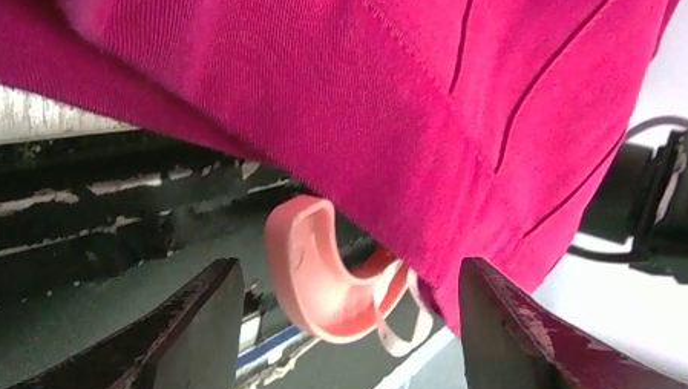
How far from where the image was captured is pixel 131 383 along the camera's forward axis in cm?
8.2

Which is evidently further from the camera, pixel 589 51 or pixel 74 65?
pixel 589 51

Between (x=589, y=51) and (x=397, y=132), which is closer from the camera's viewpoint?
(x=397, y=132)

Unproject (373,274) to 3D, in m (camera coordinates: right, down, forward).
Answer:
(0.007, 0.019, 0.160)

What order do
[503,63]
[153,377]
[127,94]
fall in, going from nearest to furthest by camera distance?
[153,377], [127,94], [503,63]

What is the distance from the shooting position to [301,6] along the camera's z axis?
121 millimetres

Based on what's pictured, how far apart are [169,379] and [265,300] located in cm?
10.5

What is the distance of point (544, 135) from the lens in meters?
0.205

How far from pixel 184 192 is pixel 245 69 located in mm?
42

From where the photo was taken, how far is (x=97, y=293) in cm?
13.7

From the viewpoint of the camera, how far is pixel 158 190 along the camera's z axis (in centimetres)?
14.4

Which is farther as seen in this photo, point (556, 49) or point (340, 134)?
point (556, 49)

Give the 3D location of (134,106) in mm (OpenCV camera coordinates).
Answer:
(-36, -15, 114)

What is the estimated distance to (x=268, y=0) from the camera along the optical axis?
115 mm

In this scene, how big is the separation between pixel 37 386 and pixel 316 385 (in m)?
0.159

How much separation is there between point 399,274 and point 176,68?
0.278 ft

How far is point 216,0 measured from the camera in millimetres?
105

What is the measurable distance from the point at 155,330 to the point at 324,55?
0.201 feet

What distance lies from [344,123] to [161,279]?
5.6cm

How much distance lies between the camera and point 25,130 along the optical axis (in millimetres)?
114

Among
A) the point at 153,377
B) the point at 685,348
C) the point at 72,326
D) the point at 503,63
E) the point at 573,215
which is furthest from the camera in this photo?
the point at 685,348

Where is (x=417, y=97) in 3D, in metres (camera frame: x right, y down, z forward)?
(0.016, -0.022, 0.148)

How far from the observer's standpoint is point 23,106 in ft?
0.369
